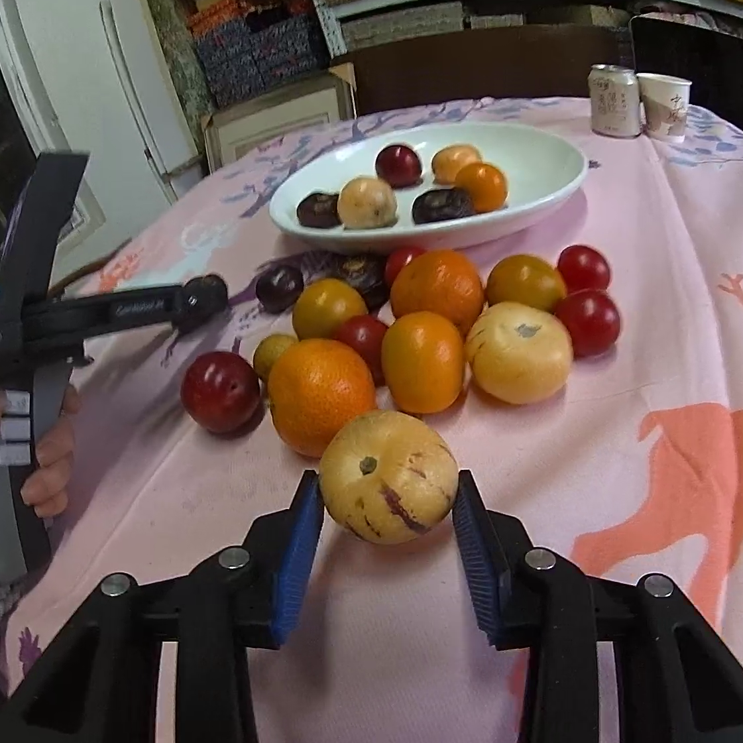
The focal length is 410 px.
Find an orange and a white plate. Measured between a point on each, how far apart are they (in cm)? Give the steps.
Orange: pixel (421, 343), depth ≈ 15.6 cm
White plate: pixel (543, 167), depth ≈ 29.3 cm
Gap in the image plane ≈ 20.2 cm
Depth gap = 29.3 − 15.6 = 13.7 cm
Total distance = √(gap in the image plane² + depth gap²) = √(20.2² + 13.7²) = 24.4 cm
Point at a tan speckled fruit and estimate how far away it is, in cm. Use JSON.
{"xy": [388, 472], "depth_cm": 10.2}
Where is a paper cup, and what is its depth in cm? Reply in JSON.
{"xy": [664, 95], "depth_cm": 30.7}
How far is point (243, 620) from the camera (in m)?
0.06
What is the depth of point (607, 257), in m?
0.22
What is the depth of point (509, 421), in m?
0.16
